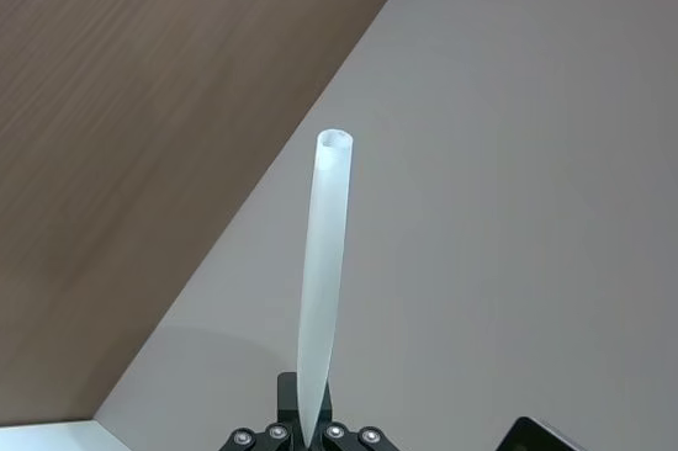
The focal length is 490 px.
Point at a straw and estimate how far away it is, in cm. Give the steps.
Pixel: (322, 291)
Edge pixels: (306, 445), (335, 130)
Span in the image = sqrt((335 - 306)**2 + (445 - 130)**2) = 316 px
Real span ~ 10.3 cm
Distance = focal length * real span / span in the image = 490 * 10.3 / 316 = 16.0 cm
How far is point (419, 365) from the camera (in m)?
0.695
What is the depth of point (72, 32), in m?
0.383
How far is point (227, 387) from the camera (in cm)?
78.4
